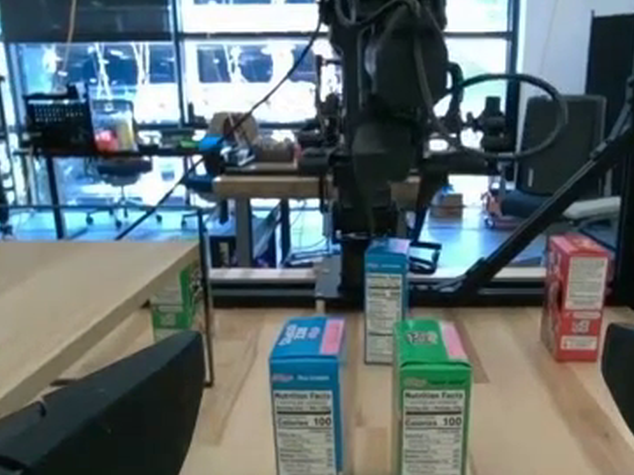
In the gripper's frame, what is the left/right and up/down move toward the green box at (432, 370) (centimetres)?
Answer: right: 4.0, then down: 12.6
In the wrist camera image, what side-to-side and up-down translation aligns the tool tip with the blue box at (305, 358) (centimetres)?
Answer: left: 3.7, then down: 12.5
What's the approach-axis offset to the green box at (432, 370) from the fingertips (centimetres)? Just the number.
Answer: 20.4
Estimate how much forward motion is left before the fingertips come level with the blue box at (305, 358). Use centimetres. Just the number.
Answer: 21.6
